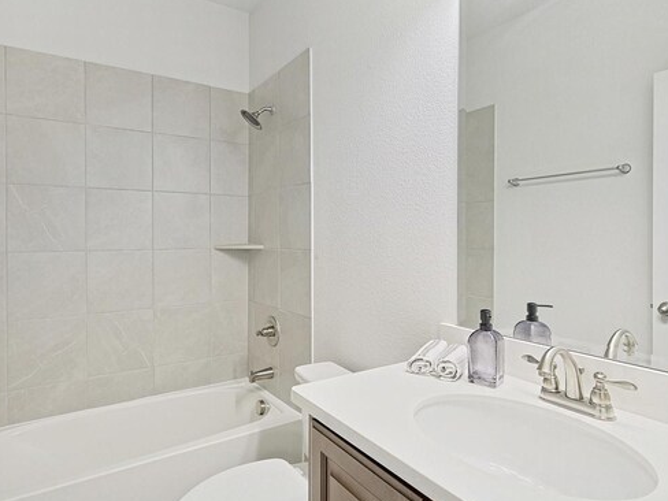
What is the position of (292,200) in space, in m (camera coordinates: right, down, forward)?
(-0.20, -0.24, 2.04)

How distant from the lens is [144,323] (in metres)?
2.18

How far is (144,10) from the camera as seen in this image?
84.4 inches

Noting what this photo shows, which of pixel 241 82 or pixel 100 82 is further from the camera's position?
pixel 241 82

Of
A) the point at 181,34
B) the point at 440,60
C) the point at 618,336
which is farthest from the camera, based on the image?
the point at 181,34

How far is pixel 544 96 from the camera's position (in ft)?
3.50

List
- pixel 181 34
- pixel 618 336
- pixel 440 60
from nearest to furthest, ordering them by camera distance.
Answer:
1. pixel 618 336
2. pixel 440 60
3. pixel 181 34

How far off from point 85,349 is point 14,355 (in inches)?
11.2

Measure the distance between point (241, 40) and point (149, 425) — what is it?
7.12 feet

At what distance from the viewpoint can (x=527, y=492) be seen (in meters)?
0.62

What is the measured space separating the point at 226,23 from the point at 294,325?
1749 millimetres

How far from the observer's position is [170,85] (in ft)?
7.29

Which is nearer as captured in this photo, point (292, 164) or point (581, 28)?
point (581, 28)

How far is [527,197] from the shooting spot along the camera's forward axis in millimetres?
1109

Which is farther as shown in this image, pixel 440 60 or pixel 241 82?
pixel 241 82

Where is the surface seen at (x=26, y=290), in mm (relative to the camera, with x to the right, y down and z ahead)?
(-1402, 183, 1890)

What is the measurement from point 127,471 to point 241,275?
3.88ft

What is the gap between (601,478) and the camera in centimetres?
80

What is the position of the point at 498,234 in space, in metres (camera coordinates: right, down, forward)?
(0.44, -0.04, 1.18)

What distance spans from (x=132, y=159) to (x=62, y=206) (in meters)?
0.39

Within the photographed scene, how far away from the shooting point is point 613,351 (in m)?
0.93

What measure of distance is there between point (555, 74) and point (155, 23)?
2.02m

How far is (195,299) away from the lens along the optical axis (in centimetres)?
233
